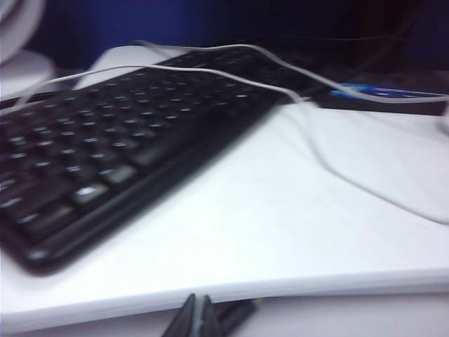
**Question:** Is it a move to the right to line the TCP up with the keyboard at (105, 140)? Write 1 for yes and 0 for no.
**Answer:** 0

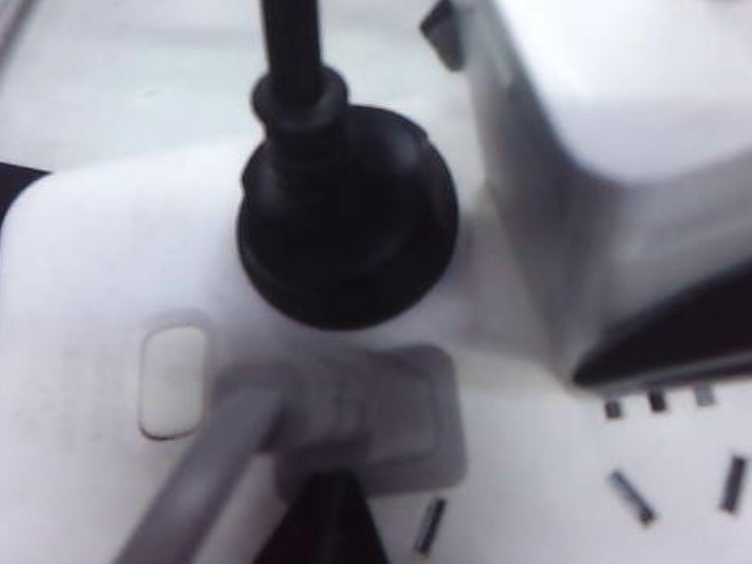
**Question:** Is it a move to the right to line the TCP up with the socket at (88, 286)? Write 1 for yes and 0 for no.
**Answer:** 0

